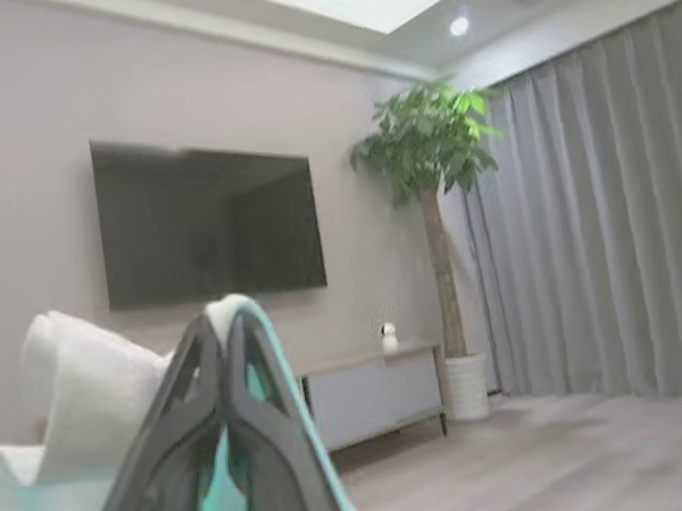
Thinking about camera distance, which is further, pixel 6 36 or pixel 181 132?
pixel 181 132

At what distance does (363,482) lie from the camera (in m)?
2.381

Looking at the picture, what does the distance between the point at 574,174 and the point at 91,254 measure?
2853 millimetres

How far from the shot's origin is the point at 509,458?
2543 millimetres

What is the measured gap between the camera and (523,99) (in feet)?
12.772

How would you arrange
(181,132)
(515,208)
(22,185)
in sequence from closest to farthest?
(22,185), (181,132), (515,208)

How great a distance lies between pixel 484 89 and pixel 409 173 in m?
0.986

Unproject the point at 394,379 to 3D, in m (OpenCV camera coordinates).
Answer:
(0.253, 0.608, 2.811)

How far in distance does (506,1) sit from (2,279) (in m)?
3.139

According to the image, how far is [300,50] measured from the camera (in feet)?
10.791

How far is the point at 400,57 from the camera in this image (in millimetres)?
3940

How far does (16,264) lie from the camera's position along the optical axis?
6.476 ft

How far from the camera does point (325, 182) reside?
3276 millimetres

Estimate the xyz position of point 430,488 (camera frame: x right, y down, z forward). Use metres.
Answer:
(0.338, 0.905, 2.235)

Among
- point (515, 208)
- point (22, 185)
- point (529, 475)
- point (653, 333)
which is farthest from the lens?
point (515, 208)

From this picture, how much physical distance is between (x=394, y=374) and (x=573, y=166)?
1786 mm

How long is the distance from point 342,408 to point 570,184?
6.881 feet

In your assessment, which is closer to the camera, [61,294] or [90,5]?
[61,294]

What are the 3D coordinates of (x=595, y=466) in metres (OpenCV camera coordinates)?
(0.950, 0.807, 2.319)

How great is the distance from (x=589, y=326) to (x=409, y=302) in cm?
105.1

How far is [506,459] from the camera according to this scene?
2545 millimetres

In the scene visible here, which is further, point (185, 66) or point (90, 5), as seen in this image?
point (185, 66)

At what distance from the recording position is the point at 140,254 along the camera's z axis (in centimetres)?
226.0
